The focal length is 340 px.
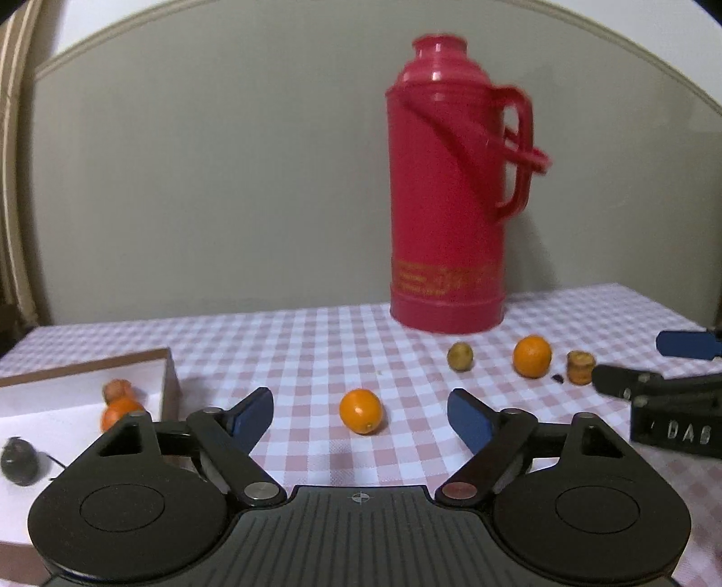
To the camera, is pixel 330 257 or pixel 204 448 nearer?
pixel 204 448

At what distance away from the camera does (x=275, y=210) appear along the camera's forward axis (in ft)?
1.536

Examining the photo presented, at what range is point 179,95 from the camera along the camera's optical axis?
1.275ft

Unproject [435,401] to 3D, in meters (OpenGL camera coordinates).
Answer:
(0.061, -0.074, -0.268)

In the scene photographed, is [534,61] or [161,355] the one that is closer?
[161,355]

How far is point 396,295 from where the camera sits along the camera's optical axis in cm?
42.0

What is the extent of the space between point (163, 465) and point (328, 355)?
11.36 inches

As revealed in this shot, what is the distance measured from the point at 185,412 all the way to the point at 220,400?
0.115 ft

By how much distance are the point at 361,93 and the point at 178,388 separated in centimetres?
44.6

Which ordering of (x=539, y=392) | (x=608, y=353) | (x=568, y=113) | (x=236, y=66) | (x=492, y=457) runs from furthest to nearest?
(x=568, y=113), (x=236, y=66), (x=608, y=353), (x=539, y=392), (x=492, y=457)

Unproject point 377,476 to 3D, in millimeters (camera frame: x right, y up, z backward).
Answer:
(10, -104, -196)

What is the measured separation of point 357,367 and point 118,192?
1.589ft

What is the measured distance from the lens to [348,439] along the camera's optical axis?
231mm

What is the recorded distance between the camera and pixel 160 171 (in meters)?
0.428

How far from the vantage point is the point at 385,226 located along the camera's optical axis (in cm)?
48.9

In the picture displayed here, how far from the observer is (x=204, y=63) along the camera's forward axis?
0.374 metres

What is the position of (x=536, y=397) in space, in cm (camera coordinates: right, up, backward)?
(15.0, -7.4, -25.7)

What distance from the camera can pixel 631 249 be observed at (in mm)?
530

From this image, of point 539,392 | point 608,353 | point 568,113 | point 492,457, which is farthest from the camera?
point 568,113

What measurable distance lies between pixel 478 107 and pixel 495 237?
0.486 feet

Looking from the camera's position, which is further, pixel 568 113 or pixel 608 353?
pixel 568 113

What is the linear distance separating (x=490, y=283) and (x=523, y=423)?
1.014 ft

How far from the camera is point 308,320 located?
0.438 meters
